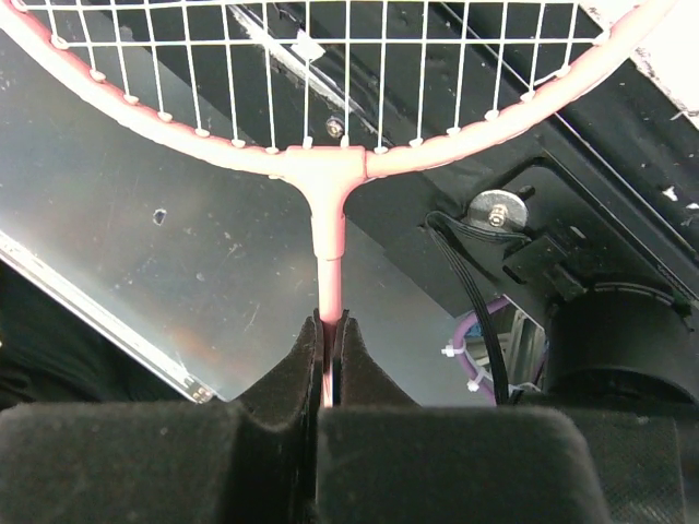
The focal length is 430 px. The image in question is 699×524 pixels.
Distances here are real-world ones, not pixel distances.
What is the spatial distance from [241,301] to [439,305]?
18.5cm

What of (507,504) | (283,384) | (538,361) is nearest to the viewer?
(507,504)

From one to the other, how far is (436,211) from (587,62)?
0.14 metres

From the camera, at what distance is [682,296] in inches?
8.28

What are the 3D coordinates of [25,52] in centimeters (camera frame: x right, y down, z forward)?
(-22.7, -14.7, 29.4)

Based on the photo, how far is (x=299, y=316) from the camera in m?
0.36

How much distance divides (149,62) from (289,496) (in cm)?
27.5

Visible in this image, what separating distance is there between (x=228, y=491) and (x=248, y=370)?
44.4 cm

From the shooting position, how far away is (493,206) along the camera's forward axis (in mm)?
223

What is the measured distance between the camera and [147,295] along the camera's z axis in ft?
1.48

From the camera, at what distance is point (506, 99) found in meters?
0.19

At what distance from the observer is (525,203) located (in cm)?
21.5

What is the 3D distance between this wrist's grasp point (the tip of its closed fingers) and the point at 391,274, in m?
0.14

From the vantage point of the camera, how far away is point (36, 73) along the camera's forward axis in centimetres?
30.4

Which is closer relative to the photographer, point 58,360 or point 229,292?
point 229,292

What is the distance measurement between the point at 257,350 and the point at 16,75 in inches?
11.66

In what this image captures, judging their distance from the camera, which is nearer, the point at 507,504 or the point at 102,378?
the point at 507,504

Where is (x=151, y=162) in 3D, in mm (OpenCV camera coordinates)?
(-149, -75, 315)

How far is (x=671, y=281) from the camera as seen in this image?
0.21m

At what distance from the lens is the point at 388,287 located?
0.30 metres

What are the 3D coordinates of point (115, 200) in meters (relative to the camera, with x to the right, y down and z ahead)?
(-0.204, -0.055, 0.366)

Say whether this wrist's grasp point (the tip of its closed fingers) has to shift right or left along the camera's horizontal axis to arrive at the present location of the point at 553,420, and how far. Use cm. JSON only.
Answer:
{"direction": "right", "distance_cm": 2.1}

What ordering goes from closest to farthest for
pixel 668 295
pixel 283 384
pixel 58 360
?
pixel 283 384
pixel 668 295
pixel 58 360

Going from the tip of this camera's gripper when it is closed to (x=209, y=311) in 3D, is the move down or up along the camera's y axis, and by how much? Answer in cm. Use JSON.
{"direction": "down", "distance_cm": 2.7}

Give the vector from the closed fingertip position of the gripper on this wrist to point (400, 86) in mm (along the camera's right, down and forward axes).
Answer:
(29, -106, 58)

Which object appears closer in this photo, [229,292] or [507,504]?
[507,504]

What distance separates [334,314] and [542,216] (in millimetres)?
137
